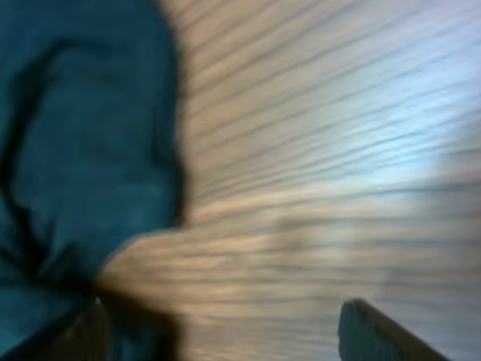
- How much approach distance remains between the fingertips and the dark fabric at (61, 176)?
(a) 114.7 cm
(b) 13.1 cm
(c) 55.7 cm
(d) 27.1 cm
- b
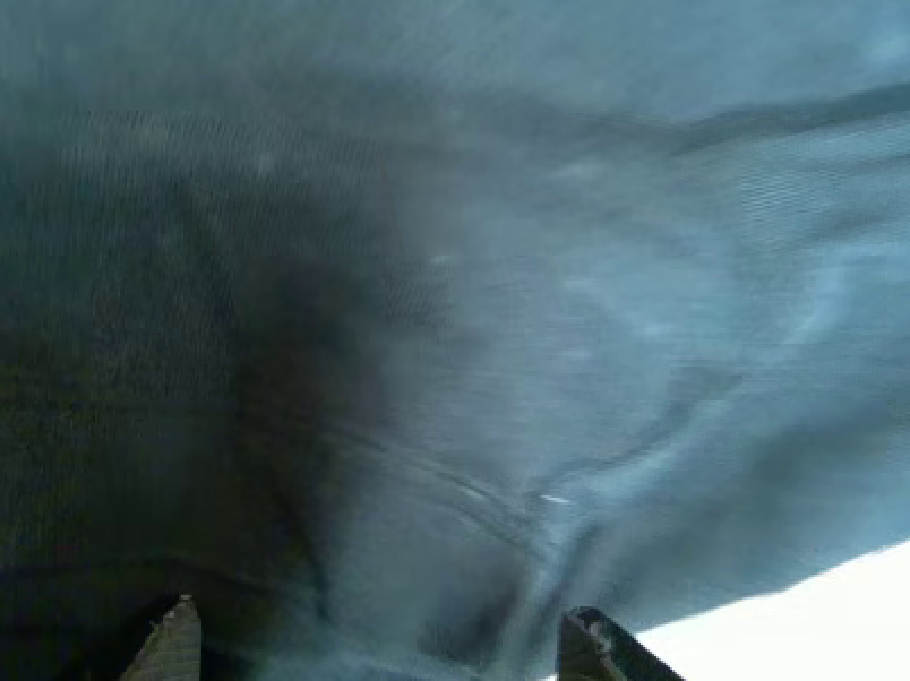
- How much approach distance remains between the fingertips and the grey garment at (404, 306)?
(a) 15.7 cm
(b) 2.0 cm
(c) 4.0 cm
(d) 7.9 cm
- c
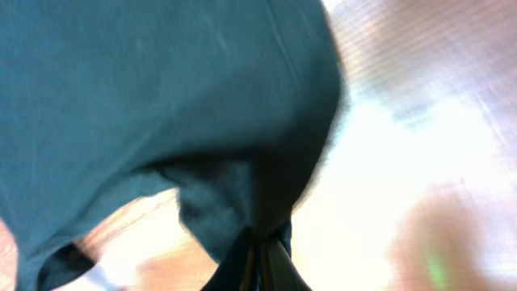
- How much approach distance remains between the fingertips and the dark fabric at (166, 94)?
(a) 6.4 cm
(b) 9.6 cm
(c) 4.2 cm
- b
